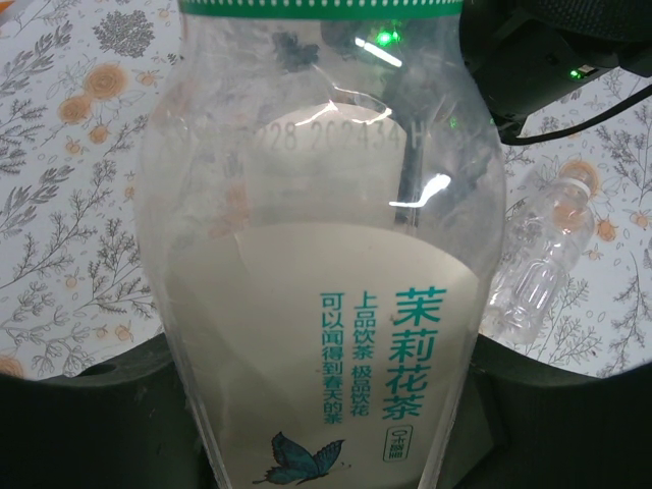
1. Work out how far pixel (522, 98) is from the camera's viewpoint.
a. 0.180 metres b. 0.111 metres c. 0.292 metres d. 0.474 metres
a. 0.180 metres
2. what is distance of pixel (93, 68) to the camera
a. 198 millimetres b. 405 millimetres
b. 405 millimetres
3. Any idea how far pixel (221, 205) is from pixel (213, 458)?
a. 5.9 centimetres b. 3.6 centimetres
a. 5.9 centimetres
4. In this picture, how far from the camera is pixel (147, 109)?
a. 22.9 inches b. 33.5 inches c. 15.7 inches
c. 15.7 inches
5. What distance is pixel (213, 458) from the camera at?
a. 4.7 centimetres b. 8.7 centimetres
b. 8.7 centimetres
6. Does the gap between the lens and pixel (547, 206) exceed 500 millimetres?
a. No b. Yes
a. No
